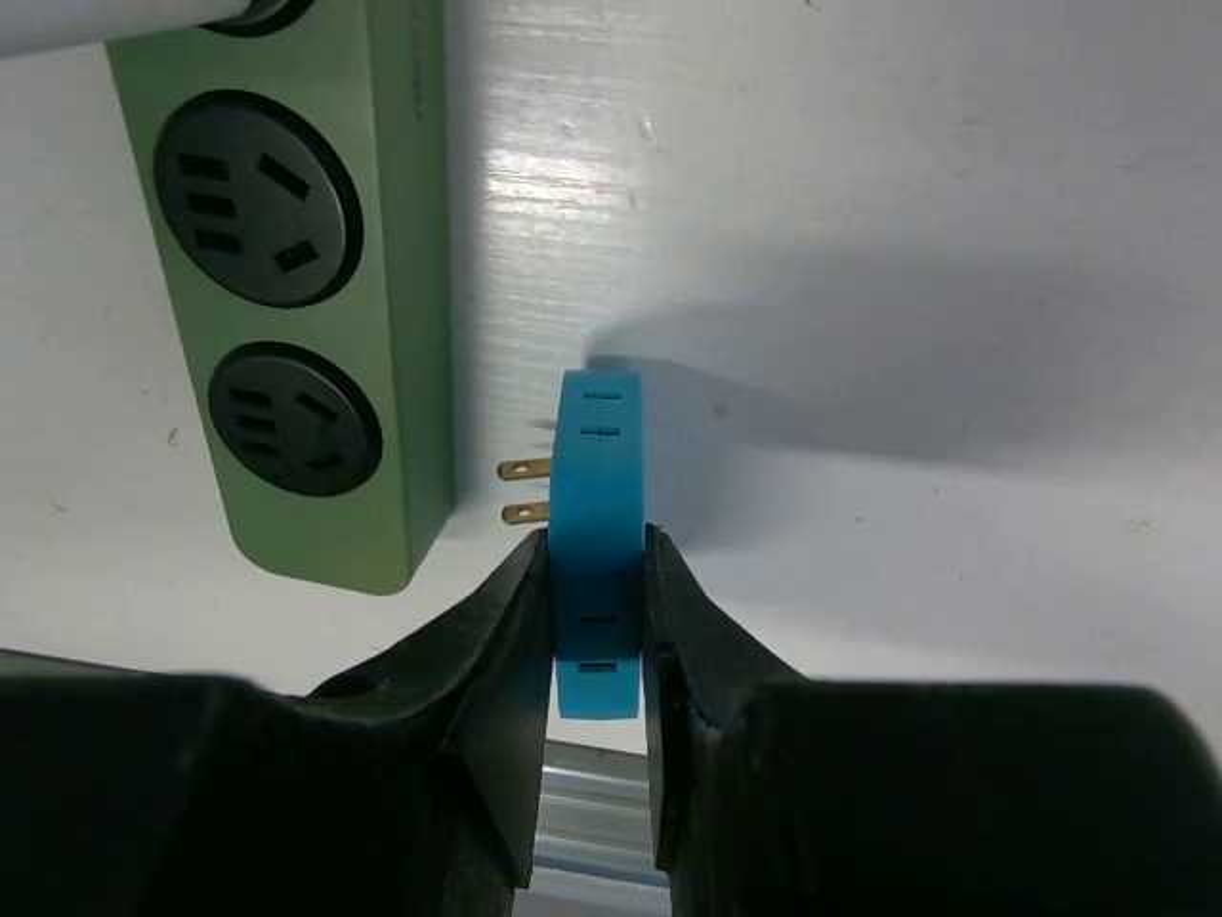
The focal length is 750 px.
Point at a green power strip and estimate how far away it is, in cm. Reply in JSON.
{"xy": [291, 144], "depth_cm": 12.1}
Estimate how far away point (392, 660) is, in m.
0.082
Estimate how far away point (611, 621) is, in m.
0.098
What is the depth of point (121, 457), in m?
0.208
